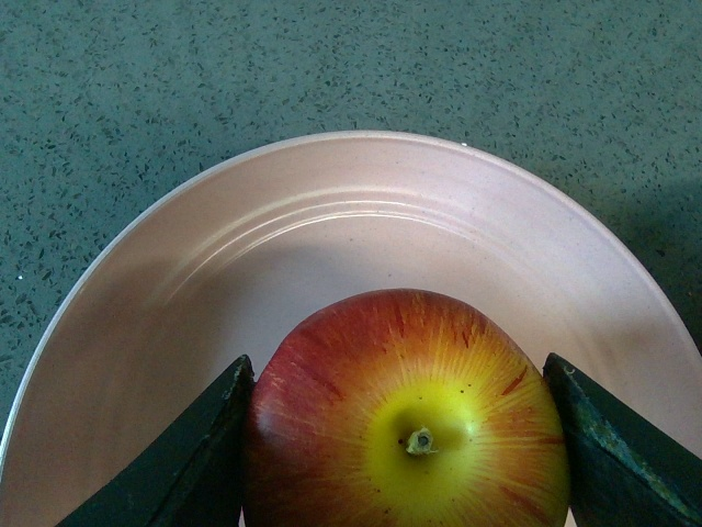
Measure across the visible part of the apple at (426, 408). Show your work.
Physical size ~ 5.9 cm
Edges: (249, 408), (555, 408)
Apparent size = 555 - 249 = 306 px
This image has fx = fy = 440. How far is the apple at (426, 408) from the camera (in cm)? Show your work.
Depth = focal length * physical size / apparent size = 440 * 5.9 / 306 = 8.5 cm
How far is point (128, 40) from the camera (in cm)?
19.3
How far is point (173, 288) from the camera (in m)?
0.139
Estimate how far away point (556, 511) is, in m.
0.076
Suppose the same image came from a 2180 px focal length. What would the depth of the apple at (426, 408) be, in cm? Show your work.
Depth = focal length * physical size / apparent size = 2180 * 5.9 / 306 = 42.0 cm
